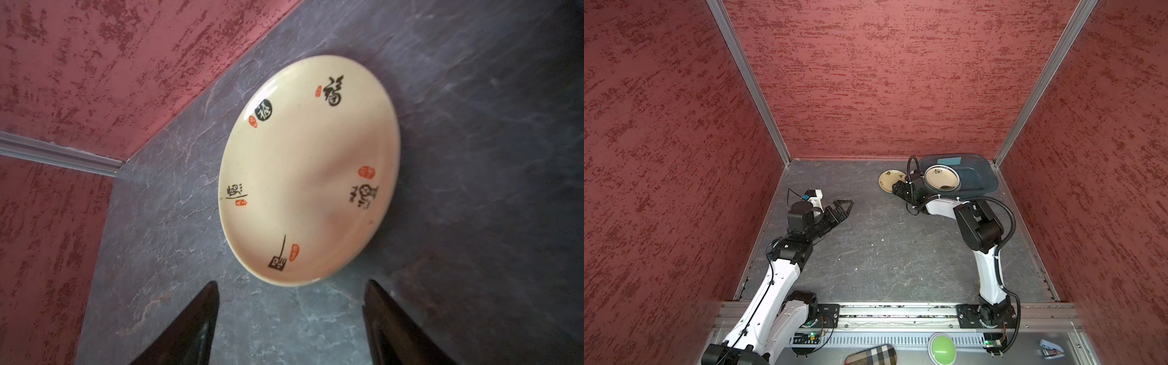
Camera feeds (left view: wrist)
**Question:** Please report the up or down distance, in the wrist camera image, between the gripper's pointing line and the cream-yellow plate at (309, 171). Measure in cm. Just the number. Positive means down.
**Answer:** -2.4

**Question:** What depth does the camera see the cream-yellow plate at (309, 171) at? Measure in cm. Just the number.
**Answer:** 15.1

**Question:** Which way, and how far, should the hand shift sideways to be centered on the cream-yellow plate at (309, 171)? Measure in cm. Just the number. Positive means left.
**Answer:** -1.8

